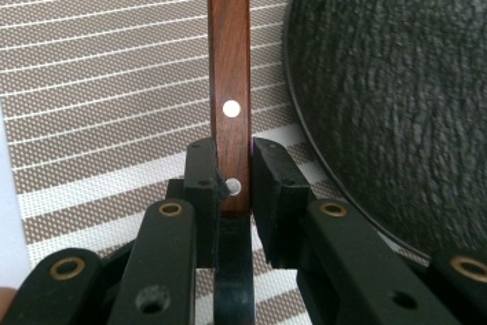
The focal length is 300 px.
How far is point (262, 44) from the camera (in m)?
0.17
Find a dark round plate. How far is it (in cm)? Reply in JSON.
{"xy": [390, 54], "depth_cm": 17.3}
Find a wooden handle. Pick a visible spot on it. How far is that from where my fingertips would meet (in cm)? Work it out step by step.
Where the fingertips would meet: pixel (228, 165), depth ≈ 11.2 cm
Wooden handle: pixel (229, 26), depth ≈ 9.9 cm
Ahead = object depth − fingertip depth = 9.9 − 11.2 = -1.3 cm
Right of the fingertips ≈ -0.1 cm
Down from the fingertips ≈ -4.6 cm
Straight-line distance = √(ahead² + right² + down²) = √((-1.3)² + (-0.1)² + (-4.6)²) = 4.8 cm
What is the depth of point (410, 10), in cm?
18.0
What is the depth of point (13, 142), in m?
0.14
